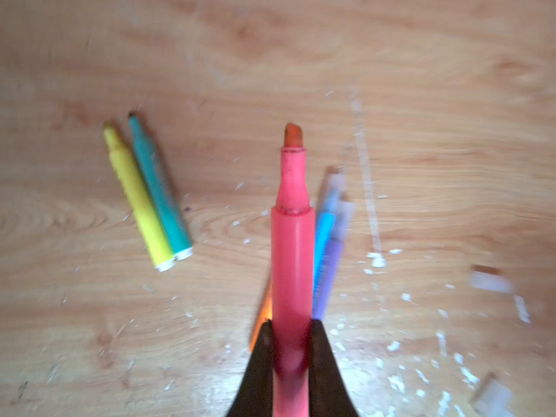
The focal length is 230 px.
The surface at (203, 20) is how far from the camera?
about 22.1 cm
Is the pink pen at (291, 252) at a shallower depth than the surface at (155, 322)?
yes
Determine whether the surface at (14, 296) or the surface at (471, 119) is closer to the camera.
the surface at (14, 296)
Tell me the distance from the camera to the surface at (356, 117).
about 23.5 cm
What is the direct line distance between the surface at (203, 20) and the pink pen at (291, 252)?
about 24.5 cm
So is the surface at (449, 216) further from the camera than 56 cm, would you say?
no
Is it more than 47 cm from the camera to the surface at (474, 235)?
no
